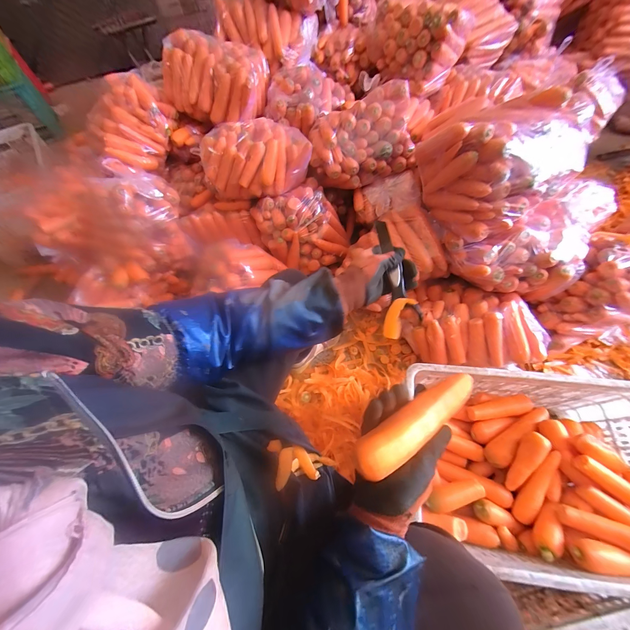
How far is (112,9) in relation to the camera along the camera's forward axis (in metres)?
1.696

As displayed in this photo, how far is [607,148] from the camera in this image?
142.4 centimetres

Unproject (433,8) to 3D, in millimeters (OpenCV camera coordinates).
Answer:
(396, -1026, 898)

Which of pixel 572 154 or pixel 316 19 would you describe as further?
pixel 316 19

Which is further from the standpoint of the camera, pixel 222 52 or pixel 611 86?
pixel 611 86

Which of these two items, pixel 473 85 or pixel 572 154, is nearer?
pixel 572 154

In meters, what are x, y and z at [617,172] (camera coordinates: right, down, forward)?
(1.630, -0.766, 1.441)

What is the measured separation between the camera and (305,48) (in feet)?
3.395

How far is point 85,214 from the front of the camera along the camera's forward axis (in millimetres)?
865

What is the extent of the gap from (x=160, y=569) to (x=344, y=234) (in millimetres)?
1041

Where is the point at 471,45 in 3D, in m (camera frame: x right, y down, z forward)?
(0.610, -1.056, 1.048)

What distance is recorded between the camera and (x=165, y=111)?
3.334 ft

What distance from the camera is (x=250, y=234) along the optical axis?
1.089 meters

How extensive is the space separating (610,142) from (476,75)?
3.207ft

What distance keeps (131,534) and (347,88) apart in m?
1.427

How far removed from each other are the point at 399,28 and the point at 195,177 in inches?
36.27

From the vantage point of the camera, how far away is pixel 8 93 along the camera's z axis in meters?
1.320

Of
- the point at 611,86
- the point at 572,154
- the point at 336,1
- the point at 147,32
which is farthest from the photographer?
the point at 147,32

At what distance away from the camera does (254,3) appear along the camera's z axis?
1075 millimetres

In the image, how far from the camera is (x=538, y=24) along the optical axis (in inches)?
45.33

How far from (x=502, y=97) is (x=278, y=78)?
0.886 m

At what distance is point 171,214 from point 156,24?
5.972ft

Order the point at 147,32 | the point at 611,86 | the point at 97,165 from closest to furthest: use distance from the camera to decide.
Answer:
the point at 97,165, the point at 611,86, the point at 147,32
